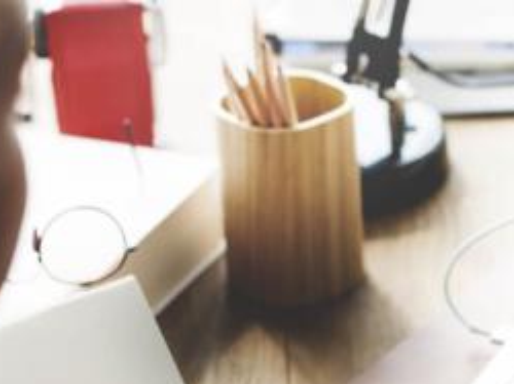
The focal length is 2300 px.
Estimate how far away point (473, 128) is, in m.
1.243
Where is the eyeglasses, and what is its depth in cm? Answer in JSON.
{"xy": [79, 247], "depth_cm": 103.9}
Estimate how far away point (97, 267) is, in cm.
103.2
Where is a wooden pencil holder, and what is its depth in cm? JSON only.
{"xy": [295, 200], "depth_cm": 104.2}
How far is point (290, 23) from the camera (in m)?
1.249
